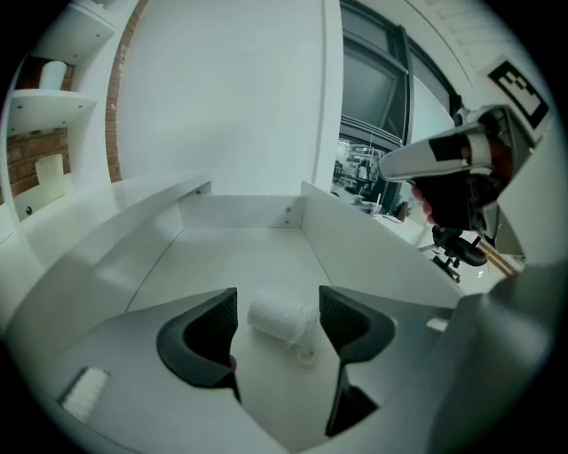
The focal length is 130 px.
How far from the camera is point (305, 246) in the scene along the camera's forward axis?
0.861 feet

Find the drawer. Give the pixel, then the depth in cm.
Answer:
[232, 258], 21.5 cm

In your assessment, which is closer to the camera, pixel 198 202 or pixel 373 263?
pixel 373 263

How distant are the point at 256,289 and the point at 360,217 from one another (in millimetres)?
157

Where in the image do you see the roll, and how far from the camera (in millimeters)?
[277,317], 101 millimeters

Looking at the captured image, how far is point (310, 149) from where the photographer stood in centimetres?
58.3

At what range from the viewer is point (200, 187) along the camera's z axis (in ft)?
0.871

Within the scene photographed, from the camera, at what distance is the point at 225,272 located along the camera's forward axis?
0.187 metres

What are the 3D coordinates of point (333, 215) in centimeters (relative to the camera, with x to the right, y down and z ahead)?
(7.4, -1.4, 18.6)

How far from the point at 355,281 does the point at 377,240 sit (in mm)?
59

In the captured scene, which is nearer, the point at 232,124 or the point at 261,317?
the point at 261,317

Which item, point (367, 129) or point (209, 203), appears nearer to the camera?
point (209, 203)

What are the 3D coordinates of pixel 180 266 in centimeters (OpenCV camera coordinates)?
(-16.4, 6.8, 18.0)

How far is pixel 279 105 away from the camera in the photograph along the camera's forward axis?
0.465m

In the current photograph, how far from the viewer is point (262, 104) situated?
1.479 feet

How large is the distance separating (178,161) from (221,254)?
22.58 inches

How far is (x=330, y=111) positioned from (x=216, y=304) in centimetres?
76.0

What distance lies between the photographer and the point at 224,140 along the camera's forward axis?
19.58 inches

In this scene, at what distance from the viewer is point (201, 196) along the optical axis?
0.254 m
